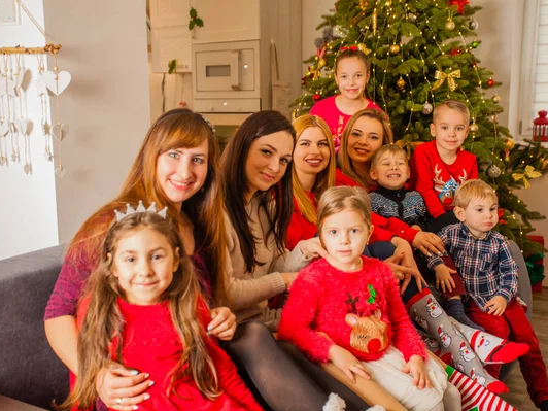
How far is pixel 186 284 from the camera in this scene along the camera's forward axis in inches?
52.8

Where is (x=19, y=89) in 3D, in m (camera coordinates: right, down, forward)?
(-0.99, -0.45, 2.21)

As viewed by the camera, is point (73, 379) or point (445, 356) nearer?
point (73, 379)

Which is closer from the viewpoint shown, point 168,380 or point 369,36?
point 168,380

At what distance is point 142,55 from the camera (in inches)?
100

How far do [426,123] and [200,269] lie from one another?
2.36 meters

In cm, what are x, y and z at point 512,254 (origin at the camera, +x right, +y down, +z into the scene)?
(103, 21, 245)

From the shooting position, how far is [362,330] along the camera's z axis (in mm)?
1615

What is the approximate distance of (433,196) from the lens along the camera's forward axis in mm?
2839

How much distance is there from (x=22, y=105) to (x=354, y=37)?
211cm

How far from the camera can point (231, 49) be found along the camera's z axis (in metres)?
4.93

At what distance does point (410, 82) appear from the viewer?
3498 millimetres

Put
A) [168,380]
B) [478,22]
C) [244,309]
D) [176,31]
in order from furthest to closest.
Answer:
[176,31]
[478,22]
[244,309]
[168,380]

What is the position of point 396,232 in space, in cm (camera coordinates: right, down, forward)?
(54, 12, 254)

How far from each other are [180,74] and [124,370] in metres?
4.56

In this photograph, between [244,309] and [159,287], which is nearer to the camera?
[159,287]

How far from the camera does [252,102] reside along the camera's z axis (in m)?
4.95

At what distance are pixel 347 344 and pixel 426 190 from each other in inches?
57.7

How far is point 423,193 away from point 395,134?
0.82m

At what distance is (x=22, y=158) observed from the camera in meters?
2.27

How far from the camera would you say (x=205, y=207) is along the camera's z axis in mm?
1642

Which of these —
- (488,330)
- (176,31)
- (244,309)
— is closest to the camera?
(244,309)
